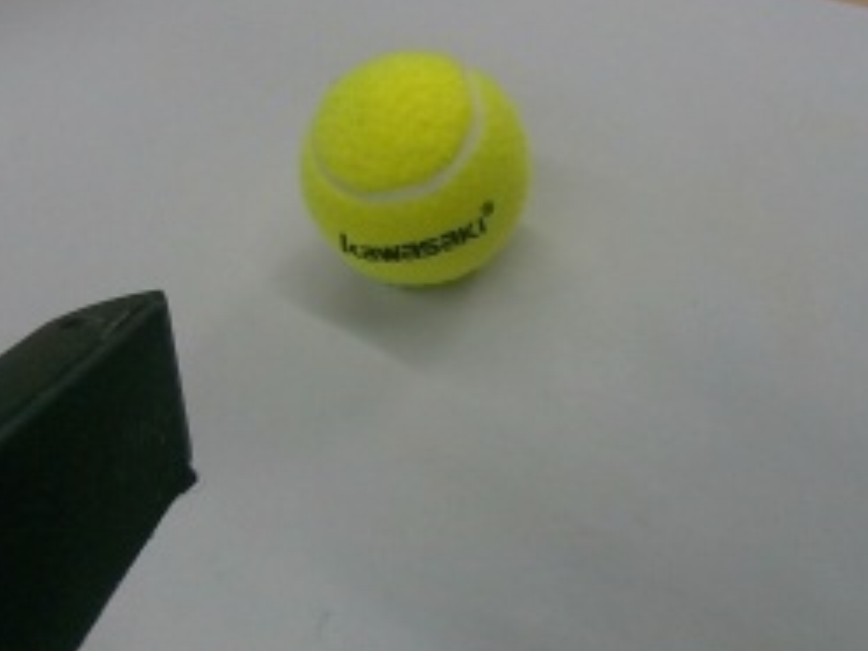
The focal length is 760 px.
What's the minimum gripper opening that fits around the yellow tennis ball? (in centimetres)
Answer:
Approximately 6.2cm.
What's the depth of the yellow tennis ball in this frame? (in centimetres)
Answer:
19.6cm.
